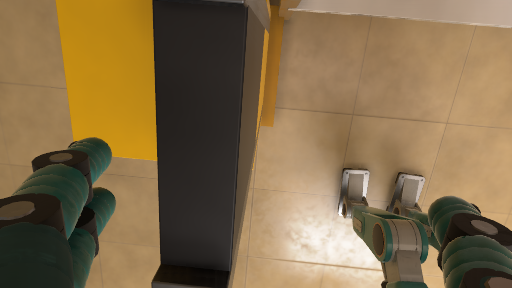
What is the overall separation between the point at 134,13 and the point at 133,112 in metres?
0.17

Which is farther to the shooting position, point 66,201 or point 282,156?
point 282,156

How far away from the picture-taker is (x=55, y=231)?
2.62 inches

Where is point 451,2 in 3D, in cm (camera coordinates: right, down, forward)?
(40.0, -28.9, 61.1)

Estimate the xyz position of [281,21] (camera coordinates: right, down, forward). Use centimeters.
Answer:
(7.4, -35.6, 86.7)

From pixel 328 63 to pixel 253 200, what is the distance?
0.59 m

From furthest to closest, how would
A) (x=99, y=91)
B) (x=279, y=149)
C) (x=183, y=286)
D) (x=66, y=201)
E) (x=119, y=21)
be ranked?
(x=279, y=149), (x=99, y=91), (x=119, y=21), (x=183, y=286), (x=66, y=201)

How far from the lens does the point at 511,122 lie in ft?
3.41

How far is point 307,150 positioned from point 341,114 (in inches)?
7.05

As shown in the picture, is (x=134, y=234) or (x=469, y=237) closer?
(x=469, y=237)

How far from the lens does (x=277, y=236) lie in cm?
124.7

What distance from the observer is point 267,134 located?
110.6 centimetres

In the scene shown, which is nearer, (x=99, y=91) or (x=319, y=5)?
(x=99, y=91)

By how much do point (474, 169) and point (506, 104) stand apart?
248 mm

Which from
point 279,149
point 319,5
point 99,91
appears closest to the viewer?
point 99,91

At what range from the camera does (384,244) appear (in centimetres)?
70.2

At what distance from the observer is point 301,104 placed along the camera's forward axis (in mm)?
1063

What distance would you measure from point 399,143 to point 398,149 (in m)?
0.02

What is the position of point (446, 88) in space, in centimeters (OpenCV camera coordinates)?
(64.8, -18.9, 101.6)

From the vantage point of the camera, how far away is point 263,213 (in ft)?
3.99

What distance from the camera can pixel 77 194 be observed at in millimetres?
88

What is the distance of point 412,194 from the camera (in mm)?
1106

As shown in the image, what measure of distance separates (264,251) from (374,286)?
50.7cm
